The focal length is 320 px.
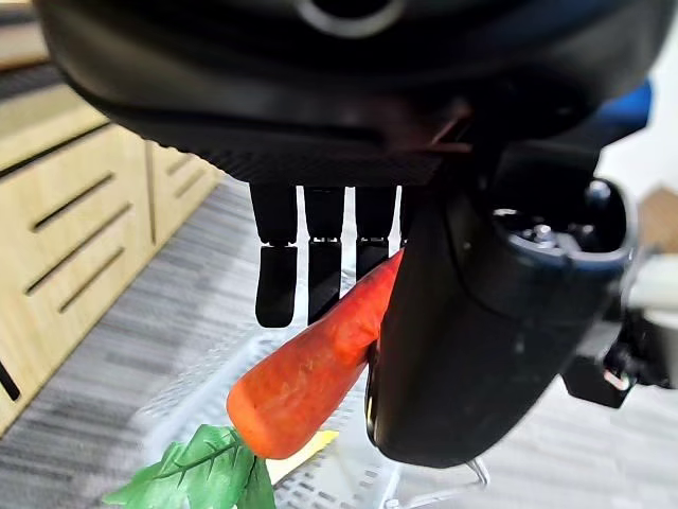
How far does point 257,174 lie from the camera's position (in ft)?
0.279

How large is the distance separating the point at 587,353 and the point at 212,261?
1017 mm

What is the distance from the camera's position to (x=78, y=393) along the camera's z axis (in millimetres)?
640

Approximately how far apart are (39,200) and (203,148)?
0.565 meters

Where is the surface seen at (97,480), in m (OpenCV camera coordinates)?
(-0.451, 0.373, 0.563)

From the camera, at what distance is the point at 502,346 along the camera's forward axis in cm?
5.5

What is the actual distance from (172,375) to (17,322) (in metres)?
0.316

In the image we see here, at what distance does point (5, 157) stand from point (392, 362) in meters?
0.528

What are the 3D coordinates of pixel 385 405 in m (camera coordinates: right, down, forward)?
(0.008, 0.036, 0.084)

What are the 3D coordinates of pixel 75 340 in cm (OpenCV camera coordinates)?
(-55.3, 14.5, 63.9)

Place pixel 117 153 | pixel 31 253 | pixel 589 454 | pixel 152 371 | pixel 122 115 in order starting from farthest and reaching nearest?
1. pixel 589 454
2. pixel 152 371
3. pixel 117 153
4. pixel 31 253
5. pixel 122 115

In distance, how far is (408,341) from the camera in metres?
0.068

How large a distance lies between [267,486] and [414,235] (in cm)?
15.1

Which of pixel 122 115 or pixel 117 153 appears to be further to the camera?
pixel 117 153

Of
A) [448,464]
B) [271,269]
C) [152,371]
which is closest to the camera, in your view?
[448,464]

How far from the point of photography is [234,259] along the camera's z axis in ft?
3.443

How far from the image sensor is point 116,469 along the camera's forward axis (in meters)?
0.582

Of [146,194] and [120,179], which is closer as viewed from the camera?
[120,179]

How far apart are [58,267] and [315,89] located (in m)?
0.683

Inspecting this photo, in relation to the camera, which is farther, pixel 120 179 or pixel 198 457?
pixel 120 179

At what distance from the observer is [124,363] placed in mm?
711

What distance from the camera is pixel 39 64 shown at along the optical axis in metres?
0.339

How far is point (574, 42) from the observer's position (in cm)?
3.8
